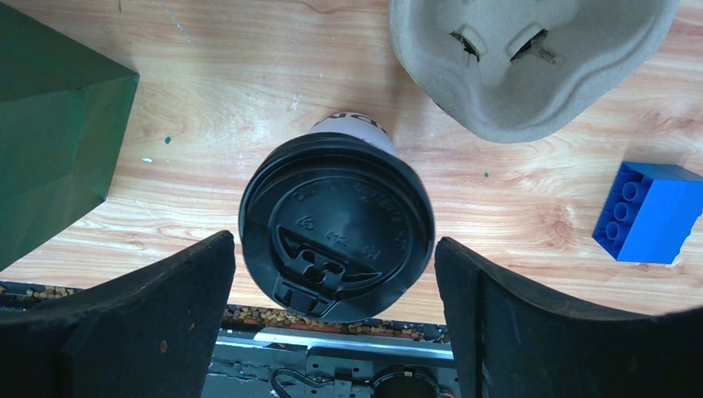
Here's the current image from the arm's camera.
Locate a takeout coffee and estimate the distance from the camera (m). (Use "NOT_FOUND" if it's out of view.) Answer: (335, 224), 0.136 metres
